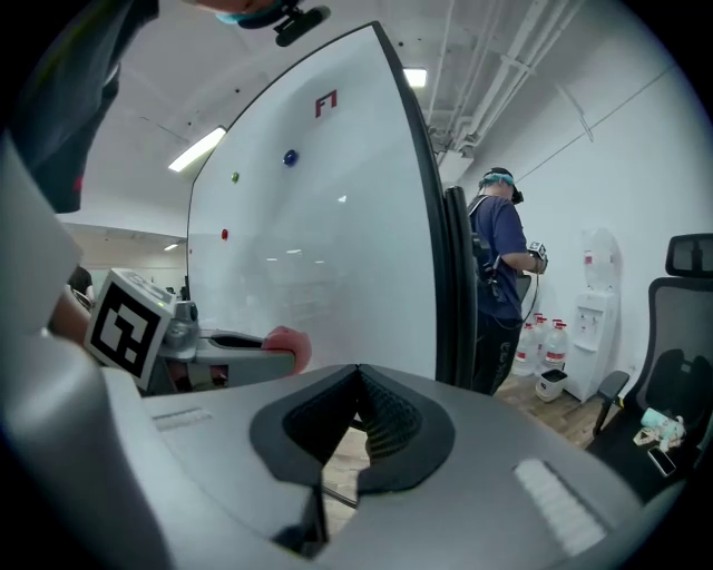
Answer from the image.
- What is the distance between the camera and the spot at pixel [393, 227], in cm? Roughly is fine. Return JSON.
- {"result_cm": 19}
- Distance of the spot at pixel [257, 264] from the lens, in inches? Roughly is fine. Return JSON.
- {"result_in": 13}
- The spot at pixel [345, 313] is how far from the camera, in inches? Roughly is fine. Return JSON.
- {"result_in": 9}
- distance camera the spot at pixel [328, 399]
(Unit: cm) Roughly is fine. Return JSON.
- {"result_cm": 7}
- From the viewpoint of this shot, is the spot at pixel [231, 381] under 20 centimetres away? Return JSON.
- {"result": true}
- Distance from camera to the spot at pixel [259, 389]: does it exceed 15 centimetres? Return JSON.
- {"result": false}
